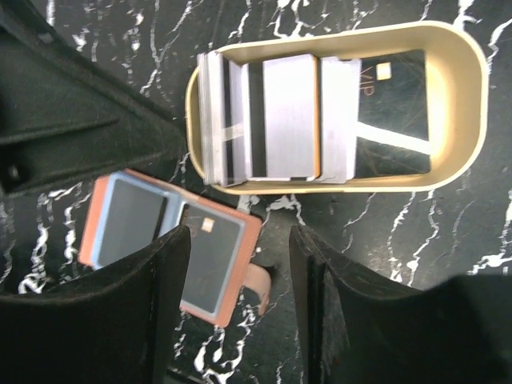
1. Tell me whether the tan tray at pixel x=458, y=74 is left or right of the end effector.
right
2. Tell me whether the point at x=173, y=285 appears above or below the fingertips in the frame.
below
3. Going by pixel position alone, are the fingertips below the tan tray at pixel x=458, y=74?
yes
